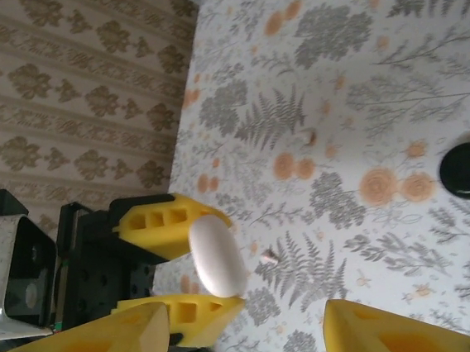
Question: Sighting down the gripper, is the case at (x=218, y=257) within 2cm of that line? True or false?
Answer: False.

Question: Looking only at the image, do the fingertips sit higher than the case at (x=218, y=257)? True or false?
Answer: False.

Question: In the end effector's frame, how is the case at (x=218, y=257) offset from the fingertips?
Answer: 1.3cm left / 2.7cm down / 6.5cm forward.

